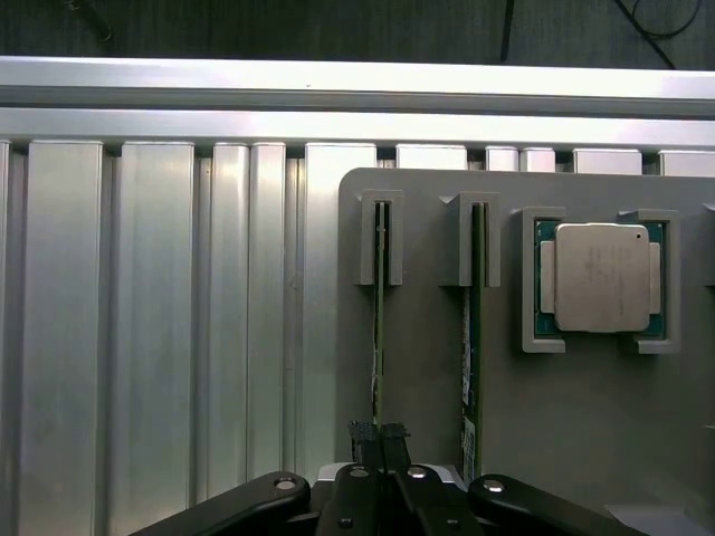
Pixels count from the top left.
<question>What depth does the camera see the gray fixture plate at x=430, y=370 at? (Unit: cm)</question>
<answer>~18.2 centimeters</answer>
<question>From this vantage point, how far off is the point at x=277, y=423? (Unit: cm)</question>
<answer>~18.8 centimeters</answer>
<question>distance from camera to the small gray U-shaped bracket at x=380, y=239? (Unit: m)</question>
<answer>~0.162 meters</answer>
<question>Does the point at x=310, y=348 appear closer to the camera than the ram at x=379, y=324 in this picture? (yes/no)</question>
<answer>no</answer>
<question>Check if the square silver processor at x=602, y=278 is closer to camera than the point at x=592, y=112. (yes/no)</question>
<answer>yes</answer>
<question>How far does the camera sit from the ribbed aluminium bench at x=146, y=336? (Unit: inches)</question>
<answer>~7.4 inches</answer>
